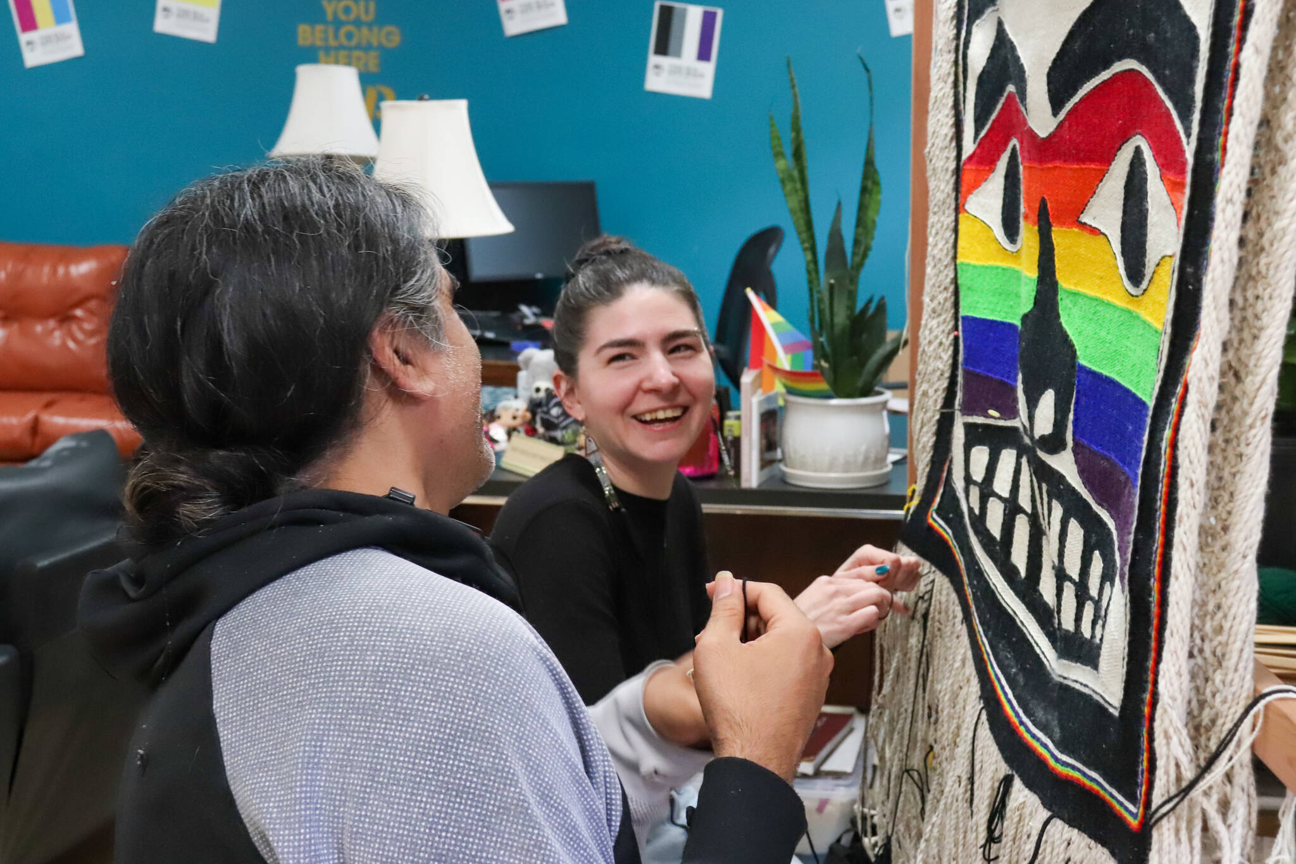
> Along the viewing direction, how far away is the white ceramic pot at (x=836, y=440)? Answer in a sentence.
From where the picture was taken, the white ceramic pot at (x=836, y=440) is about 96.2 in away.
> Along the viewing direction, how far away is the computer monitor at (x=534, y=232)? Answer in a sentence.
From where the picture was taken, the computer monitor at (x=534, y=232) is about 180.7 in away.
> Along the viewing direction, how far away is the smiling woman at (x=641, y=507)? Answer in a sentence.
From where the picture was taken, the smiling woman at (x=641, y=507) is about 82.9 in away.
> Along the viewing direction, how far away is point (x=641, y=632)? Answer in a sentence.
From where the picture was taken, point (x=641, y=632) is about 81.7 in away.
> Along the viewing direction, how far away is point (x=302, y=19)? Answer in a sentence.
From where the picture was taken, point (x=302, y=19) is about 189.9 in away.
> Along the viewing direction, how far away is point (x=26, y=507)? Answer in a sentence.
From where the picture was taken, point (x=26, y=507) is about 98.3 in away.
